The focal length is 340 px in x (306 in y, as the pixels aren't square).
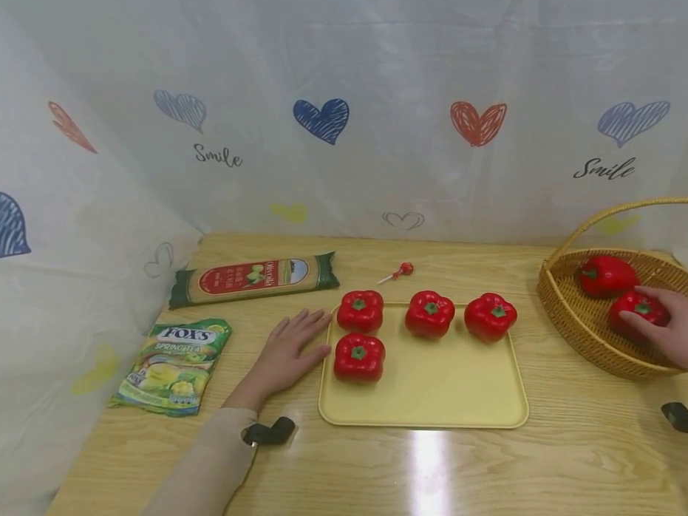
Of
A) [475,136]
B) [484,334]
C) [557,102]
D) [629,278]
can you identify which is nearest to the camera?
[557,102]

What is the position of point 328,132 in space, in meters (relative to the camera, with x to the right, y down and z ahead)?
(-0.022, -0.201, 0.498)

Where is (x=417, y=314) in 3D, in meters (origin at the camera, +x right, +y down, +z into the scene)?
(0.113, 0.095, 0.517)

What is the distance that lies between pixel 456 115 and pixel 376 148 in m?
0.121

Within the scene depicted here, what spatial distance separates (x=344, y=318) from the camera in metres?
0.522

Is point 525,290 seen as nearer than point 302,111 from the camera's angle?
No

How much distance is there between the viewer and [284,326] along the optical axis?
1.966 feet

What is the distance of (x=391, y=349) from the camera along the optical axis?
0.567 meters

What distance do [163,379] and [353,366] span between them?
0.287 m

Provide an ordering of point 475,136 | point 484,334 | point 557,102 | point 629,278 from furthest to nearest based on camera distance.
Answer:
point 629,278, point 484,334, point 475,136, point 557,102

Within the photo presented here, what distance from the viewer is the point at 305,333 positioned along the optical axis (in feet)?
1.836

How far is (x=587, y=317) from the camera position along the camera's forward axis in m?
0.571

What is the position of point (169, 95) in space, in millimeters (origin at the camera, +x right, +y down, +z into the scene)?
(-239, -248, 496)

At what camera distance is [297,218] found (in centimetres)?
70.7

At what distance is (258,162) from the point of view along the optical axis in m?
0.577

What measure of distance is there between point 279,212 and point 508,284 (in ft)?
1.571

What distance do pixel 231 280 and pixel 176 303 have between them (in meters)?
0.104

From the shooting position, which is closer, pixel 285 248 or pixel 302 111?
pixel 302 111

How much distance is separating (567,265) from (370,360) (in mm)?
413

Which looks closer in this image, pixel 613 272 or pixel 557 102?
pixel 557 102

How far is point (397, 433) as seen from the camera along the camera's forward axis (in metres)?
0.478

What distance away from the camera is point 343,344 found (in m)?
0.494

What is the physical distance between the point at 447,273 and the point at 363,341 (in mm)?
270
